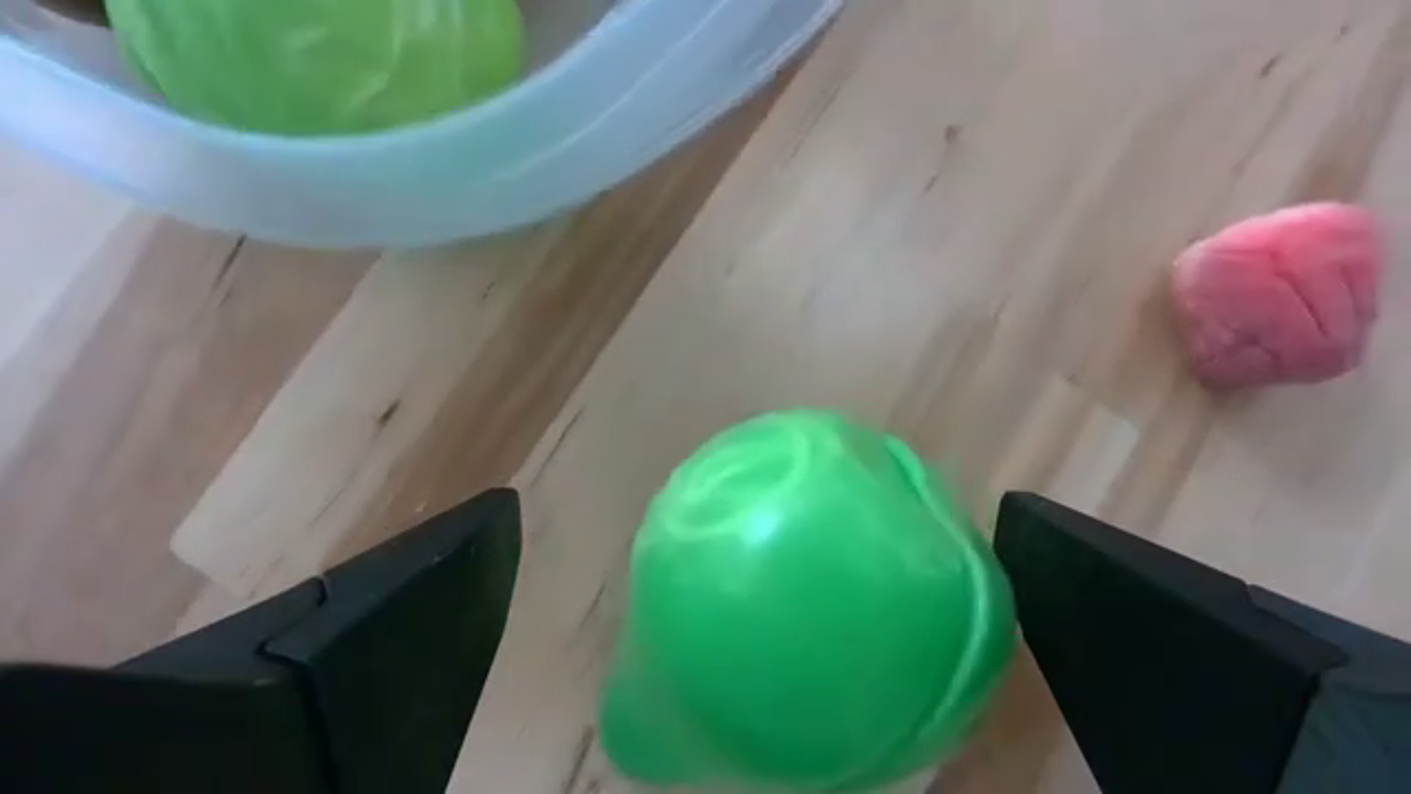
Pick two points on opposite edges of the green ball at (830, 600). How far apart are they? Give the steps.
Real span ≈ 5.2 cm
Opposite edges: (629, 593), (1013, 607)
Span in pixels = √((1013 - 629)² + (607 - 593)²) = 384 px
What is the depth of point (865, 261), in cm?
13.0
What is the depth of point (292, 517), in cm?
12.4
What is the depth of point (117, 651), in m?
0.121
